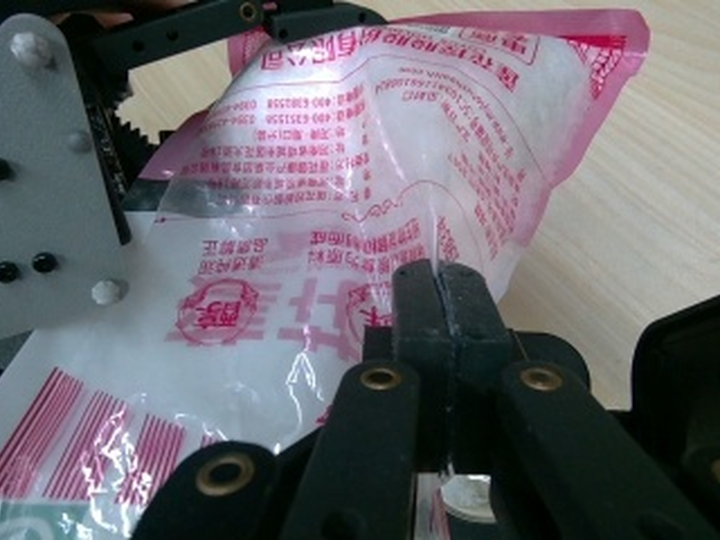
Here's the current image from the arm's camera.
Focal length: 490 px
Camera distance of the grey three-cornered plate located at x=10, y=178 in centimeters?
Answer:
9.4 cm
Measure the straight-line distance from the spot at pixel x=316, y=113 to the grey three-cornered plate located at x=10, y=178. Report lengths in centimeters.
Answer:
7.5 cm
Distance of the spot at pixel x=356, y=70 from the lens in centimeters?
Answer:
13.1 cm
The spot at pixel x=316, y=113 — depth in centimeters?
Answer:
14.0 cm
Is it the case that the spot at pixel x=700, y=163 is closer to the camera than the spot at pixel x=93, y=313?
Answer:
Nope
